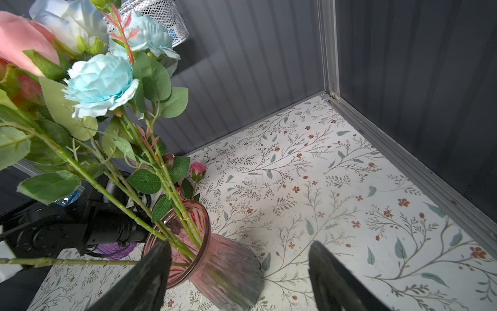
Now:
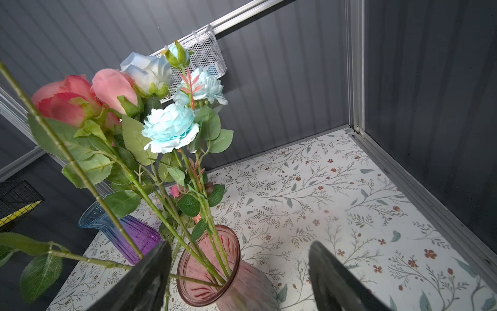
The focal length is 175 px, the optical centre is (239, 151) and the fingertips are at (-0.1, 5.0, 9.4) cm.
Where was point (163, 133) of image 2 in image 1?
[88, 89]
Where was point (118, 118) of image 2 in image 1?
[39, 85]
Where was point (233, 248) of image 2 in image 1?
[203, 222]
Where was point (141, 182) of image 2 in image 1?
[80, 160]
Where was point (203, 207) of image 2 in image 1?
[163, 182]
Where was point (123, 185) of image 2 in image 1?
[54, 165]
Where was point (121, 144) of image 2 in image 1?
[48, 117]
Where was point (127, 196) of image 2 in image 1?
[61, 178]
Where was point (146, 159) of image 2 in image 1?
[84, 133]
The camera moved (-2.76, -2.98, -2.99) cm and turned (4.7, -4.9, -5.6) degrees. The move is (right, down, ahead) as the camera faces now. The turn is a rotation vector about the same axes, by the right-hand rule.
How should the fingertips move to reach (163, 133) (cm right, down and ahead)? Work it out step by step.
Match in image 1: (88, 89)
Lens distortion: small
Corrected for the turn = (88, 89) rotated by (-4.7, 4.9, 5.6) degrees = (121, 96)
Shift in x = 121 − 163 = -42 px
Pixels from centre = 121 − 239 = -118 px
Depth = (focal length × move right − pixels from centre × move ahead) ÷ shift = (175 × (-2.76) − (-118) × (-2.99)) ÷ (-42) = (-483 − 352.82) ÷ (-42) = -835.82 ÷ (-42) = 19.9 cm
Right of the camera = (x − centre x) × depth ÷ focal length = (163 − 239) × 19.9 ÷ 175 = -8.6 cm
Down from the camera = (y − centre y) × depth ÷ focal length = (133 − 151) × 19.9 ÷ 175 = -2.0 cm
From the fingertips = (right, down, depth) − fingertips = (-8.6, -2.0, 19.9) − (-0.1, 5.0, 9.4) = (-8.5, -7.0, 10.5) cm
Would closing now pinch that exact spot? no
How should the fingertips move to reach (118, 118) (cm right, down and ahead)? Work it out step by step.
Match in image 1: (39, 85)
Lens distortion: small
Corrected for the turn = (39, 85) rotated by (-4.7, 4.9, 5.6) degrees = (81, 89)
Shift in x = 81 − 118 = -37 px
Pixels from centre = 81 − 239 = -158 px
Depth = (focal length × move right − pixels from centre × move ahead) ÷ shift = (175 × (-2.76) − (-158) × (-2.99)) ÷ (-37) = (-483 − 472.42) ÷ (-37) = -955.42 ÷ (-37) = 25.8 cm
Right of the camera ≈ -17.8 cm
Down from the camera ≈ -4.5 cm
From the fingertips = (right, down, depth) − fingertips = (-17.8, -4.5, 25.8) − (-0.1, 5.0, 9.4) = (-17.7, -9.5, 16.4) cm
Would closing now pinch that exact spot? no
